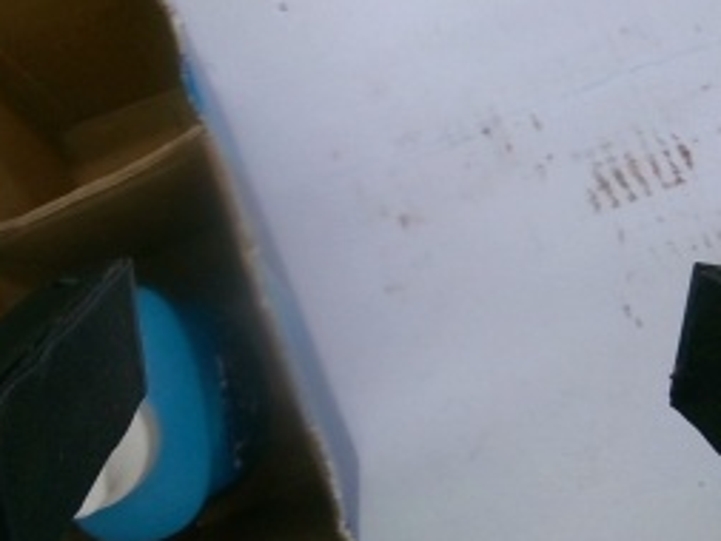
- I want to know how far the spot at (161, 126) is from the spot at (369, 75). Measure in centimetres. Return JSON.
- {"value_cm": 13.1}
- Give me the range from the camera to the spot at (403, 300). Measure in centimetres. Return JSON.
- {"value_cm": 37.1}
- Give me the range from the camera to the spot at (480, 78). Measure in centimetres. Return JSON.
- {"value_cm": 38.4}
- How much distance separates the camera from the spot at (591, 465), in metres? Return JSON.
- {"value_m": 0.367}
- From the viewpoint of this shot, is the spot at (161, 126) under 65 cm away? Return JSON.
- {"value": true}
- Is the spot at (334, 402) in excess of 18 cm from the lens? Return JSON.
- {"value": true}
